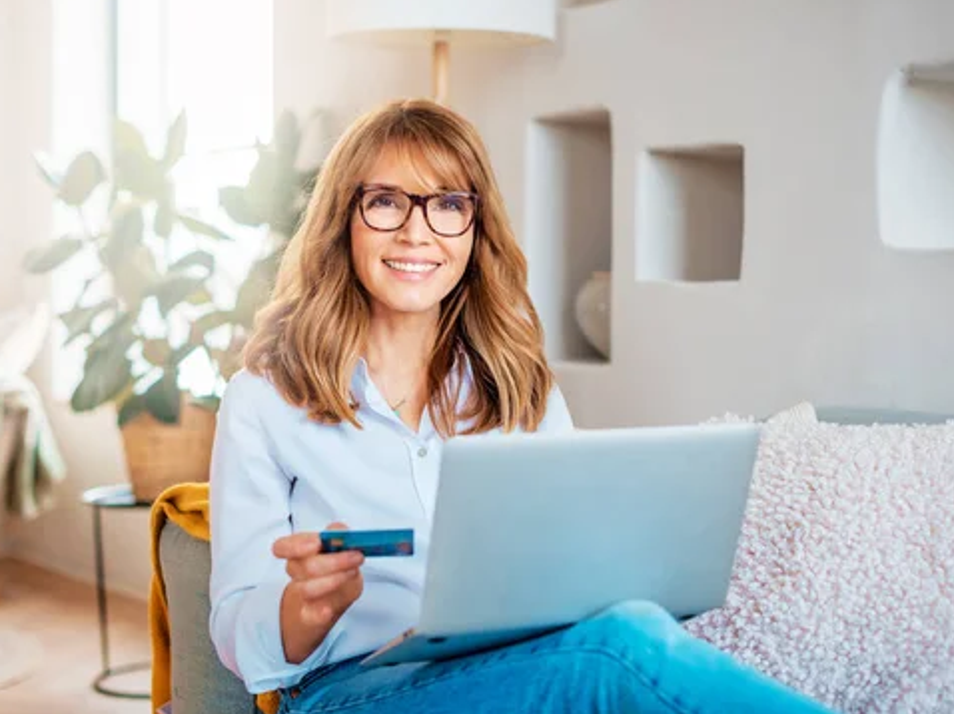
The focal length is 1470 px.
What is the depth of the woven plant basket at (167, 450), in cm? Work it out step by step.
Endpoints: (125, 465), (214, 431)
True span ~ 20.6 cm
Span in pixels = sqrt((214 - 125)**2 + (465 - 431)**2) = 95 px
Distance = focal length * true span / span in pixels = 1470 * 20.6 / 95 = 318.8 cm
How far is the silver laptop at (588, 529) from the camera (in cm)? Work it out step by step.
Endpoints: (368, 662), (759, 426)
True span ~ 38.7 cm
Span in pixels = sqrt((759 - 368)**2 + (662 - 426)**2) = 457 px
Distance = focal length * true span / span in pixels = 1470 * 38.7 / 457 = 124.5 cm
